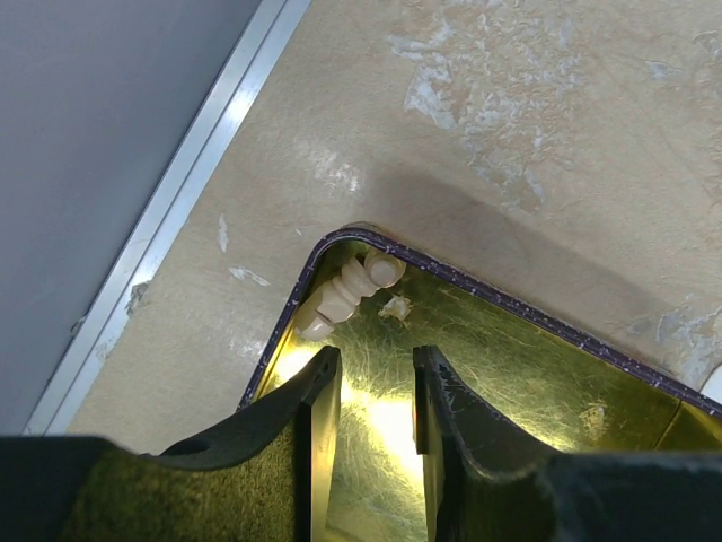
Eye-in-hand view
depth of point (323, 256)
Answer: It's 7.9 inches away.
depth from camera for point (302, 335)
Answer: 7.6 inches, roughly.
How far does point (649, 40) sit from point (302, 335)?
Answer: ~7.1 inches
